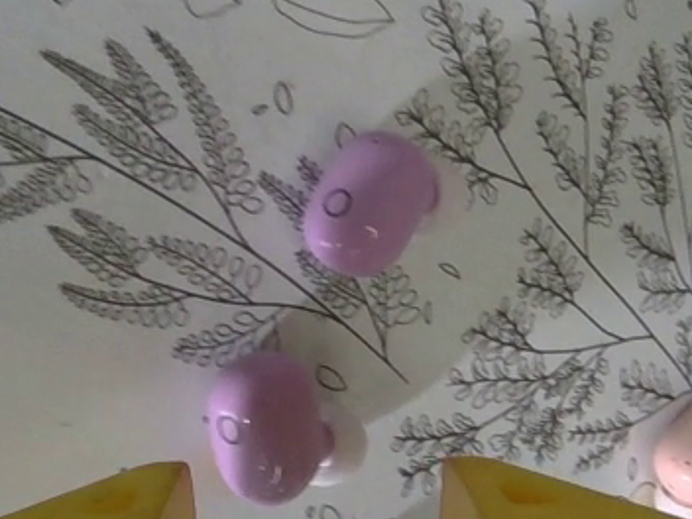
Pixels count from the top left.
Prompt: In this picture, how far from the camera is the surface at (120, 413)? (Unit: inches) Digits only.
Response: 4.2

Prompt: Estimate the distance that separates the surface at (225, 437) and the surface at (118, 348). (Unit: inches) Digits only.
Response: 0.8

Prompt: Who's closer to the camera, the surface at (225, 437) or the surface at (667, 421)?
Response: surface at (225, 437)

